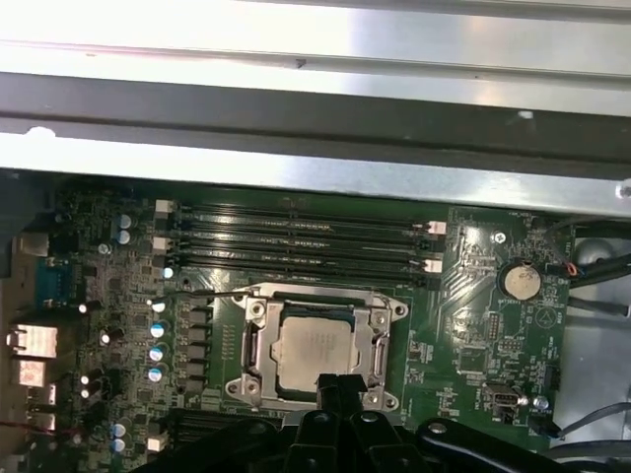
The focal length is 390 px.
nearer item, point (91, 150) vs the round coin battery at pixel (520, 281) = point (91, 150)
straight-line distance the cpu at pixel (317, 348) to the round coin battery at pixel (520, 281) = 121 mm
range to the cpu at pixel (317, 348) = 224 mm
